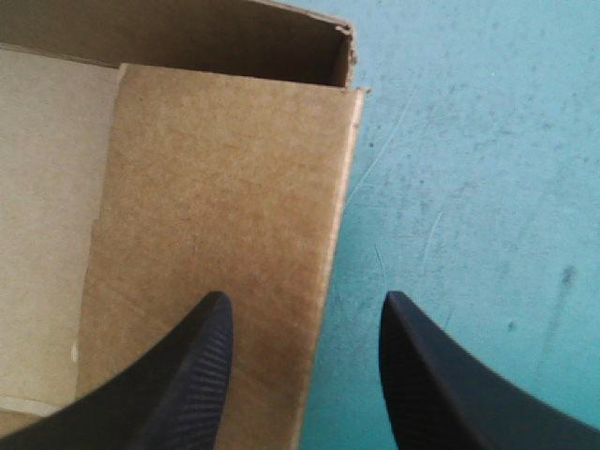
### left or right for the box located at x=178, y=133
Hmm, left.

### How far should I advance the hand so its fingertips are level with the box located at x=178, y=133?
About 0.050 metres, forward only.

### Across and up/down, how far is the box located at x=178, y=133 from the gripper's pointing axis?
The gripper should go 0.042 metres left and 0.040 metres up.

